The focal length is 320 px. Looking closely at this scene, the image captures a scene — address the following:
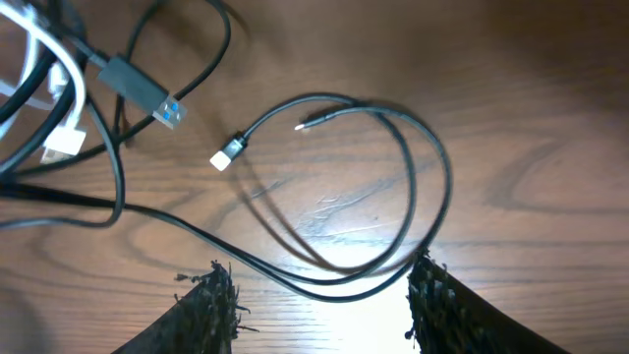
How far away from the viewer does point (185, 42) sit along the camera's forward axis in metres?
0.278

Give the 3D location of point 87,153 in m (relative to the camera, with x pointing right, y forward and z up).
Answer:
(-0.219, 0.309, 0.021)

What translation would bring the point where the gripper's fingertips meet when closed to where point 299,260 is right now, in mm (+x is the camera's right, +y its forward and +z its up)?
(-10, 172, -36)

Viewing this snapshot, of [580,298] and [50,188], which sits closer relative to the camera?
[580,298]

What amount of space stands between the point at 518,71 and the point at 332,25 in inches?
5.41

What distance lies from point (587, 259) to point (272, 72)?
0.874ft

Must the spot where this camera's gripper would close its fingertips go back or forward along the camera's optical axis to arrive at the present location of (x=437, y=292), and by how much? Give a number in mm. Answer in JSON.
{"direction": "back", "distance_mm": 21}

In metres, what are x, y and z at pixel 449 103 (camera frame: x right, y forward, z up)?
(0.100, 0.231, 0.052)

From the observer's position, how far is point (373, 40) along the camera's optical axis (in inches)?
9.47

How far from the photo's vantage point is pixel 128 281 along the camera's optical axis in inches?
12.20

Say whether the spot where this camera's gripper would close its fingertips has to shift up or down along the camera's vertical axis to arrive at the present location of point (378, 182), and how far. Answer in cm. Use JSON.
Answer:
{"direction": "up", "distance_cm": 3.0}

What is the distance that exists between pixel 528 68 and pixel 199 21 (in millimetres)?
260

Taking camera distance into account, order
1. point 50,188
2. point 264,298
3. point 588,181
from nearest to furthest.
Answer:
point 588,181
point 264,298
point 50,188

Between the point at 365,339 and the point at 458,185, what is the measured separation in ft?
0.472

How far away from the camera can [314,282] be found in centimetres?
26.5

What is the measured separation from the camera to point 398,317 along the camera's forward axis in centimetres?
25.0

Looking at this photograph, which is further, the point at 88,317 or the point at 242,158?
the point at 88,317

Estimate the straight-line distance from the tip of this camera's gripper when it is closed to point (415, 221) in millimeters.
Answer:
167

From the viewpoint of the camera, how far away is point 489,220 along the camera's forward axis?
0.230m

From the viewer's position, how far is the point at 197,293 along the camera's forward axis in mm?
76

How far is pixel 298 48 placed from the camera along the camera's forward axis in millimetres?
254

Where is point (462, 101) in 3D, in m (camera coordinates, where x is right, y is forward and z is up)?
(0.109, 0.229, 0.053)

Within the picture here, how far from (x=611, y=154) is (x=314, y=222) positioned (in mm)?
210

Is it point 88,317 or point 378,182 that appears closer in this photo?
point 378,182

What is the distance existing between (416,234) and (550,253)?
0.300 feet

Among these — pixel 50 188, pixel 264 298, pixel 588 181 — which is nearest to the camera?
pixel 588 181

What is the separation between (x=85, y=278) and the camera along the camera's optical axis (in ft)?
1.056
